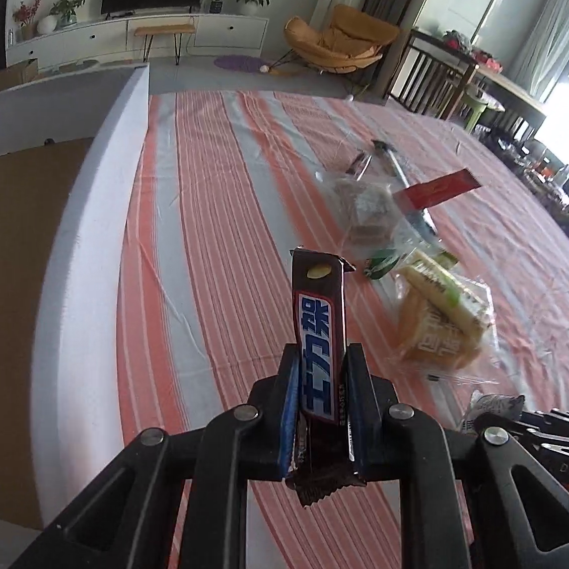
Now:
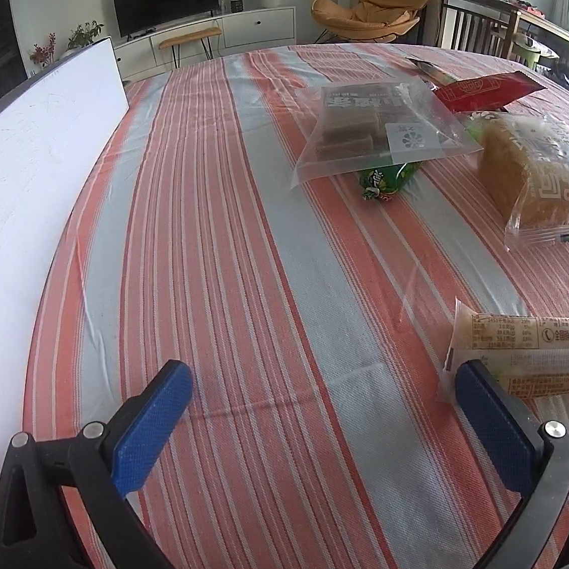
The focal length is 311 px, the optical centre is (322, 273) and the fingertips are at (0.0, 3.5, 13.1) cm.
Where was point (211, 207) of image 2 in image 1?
[248, 258]
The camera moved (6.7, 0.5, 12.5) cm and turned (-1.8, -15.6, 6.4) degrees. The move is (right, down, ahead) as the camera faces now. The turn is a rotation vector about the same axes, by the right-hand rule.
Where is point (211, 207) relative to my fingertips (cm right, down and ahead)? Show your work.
Same point in image 1: (248, 258)
Lens distortion: small
Without the rotation = (248, 258) rotated by (1.8, 15.6, -6.4) degrees = (332, 252)
Disparity in x = 332 - 211 = 121 px
Pixels from centre = 332 - 322 = 10 px
Depth = (focal length × move right - pixels from centre × move ahead) / disparity = (311 × 6.7 - 10 × 12.5) / 121 = (2083.7 - 125) / 121 = 1958.7 / 121 = 16.2 cm
Right of the camera ≈ -6.2 cm
Down from the camera ≈ -3.6 cm
From the fingertips = (right, down, depth) - fingertips = (-6.2, -3.6, 16.2) - (0.0, 3.5, 13.1) = (-6.2, -7.1, 3.1) cm
If I closed now, would that point be between the fingertips? no
